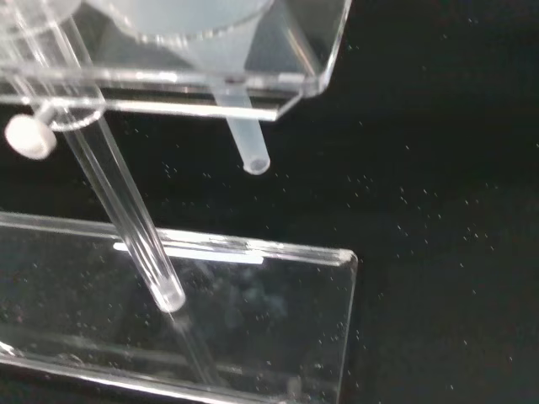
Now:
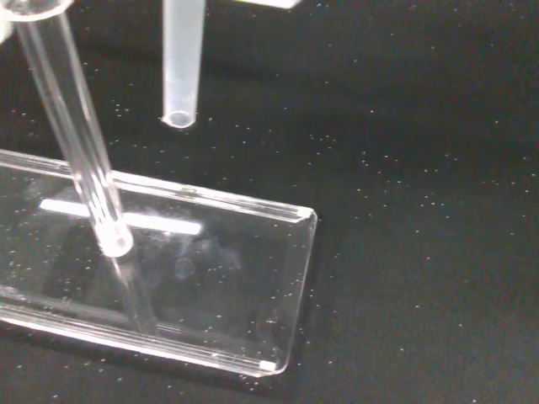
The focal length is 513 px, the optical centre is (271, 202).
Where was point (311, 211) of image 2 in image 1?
[351, 253]
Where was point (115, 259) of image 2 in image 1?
[171, 314]
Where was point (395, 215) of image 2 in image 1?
[437, 251]
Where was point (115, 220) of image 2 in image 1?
[167, 277]
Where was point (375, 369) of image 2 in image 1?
out of view
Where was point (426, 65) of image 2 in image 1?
[460, 95]
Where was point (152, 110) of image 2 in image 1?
[198, 168]
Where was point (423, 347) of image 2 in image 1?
[474, 384]
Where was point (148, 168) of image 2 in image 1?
[197, 224]
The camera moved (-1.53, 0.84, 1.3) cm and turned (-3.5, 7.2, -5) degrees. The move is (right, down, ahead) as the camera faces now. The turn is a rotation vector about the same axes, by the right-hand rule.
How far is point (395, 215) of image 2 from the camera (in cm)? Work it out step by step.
Same point in image 1: (437, 251)
Lens distortion: small
Without the rotation = (437, 251) rotated by (3.5, -7.2, 5) degrees = (364, 229)
Disparity in x = 364 − 395 = -31 px
Pixels from centre = 364 − 271 = 93 px
Depth = (focal length × move right − pixels from centre × move ahead) / disparity = (513 × (-1.53) − 93 × 1.3) / (-31) = (-784.89 − 120.9) / (-31) = -905.79 / (-31) = 29.2 cm
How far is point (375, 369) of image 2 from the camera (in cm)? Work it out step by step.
Same point in image 1: out of view, so can't triangulate
Estimated depth ≈ 23.9 cm
